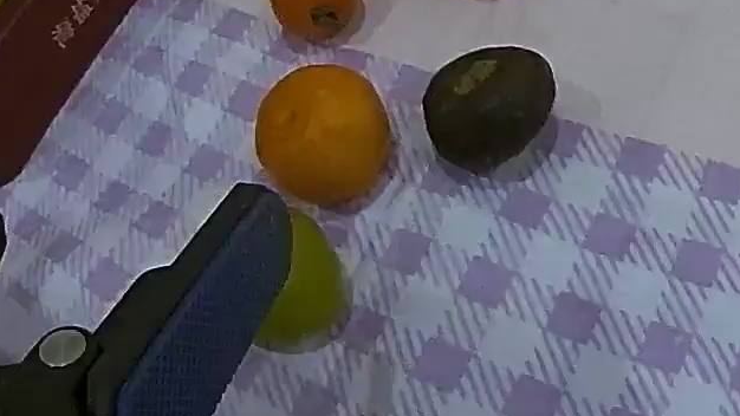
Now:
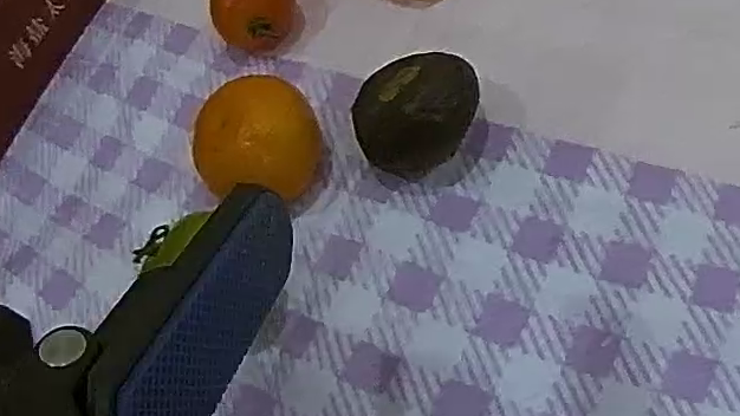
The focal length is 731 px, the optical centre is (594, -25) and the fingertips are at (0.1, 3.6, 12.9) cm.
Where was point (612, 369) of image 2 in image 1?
[684, 365]
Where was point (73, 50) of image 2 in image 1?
[117, 31]
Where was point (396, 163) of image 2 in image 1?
[467, 157]
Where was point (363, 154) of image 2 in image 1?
[433, 147]
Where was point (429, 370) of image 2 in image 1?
[501, 366]
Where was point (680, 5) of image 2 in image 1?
out of view
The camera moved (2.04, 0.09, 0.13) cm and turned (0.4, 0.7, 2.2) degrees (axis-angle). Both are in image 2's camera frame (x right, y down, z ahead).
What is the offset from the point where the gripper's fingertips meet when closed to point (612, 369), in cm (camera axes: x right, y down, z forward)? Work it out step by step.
Match in image 1: (684, 365)
Lens distortion: too large to triangulate
Depth ≈ 16.6 cm
Right of the camera ≈ 0.5 cm
Down from the camera ≈ 10.0 cm
From the fingertips = (right, down, depth) - fingertips = (0.5, 10.0, 16.6) - (0.1, 3.6, 12.9) = (0.4, 6.4, 3.7) cm
Between the fingers? no
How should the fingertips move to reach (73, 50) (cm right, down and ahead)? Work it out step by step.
Match in image 1: (117, 31)
Lens distortion: too large to triangulate
Depth ≈ 23.4 cm
Right of the camera ≈ -20.6 cm
Down from the camera ≈ 2.9 cm
From the fingertips = (right, down, depth) - fingertips = (-20.6, 2.9, 23.4) - (0.1, 3.6, 12.9) = (-20.7, -0.7, 10.5) cm
Between the fingers? no
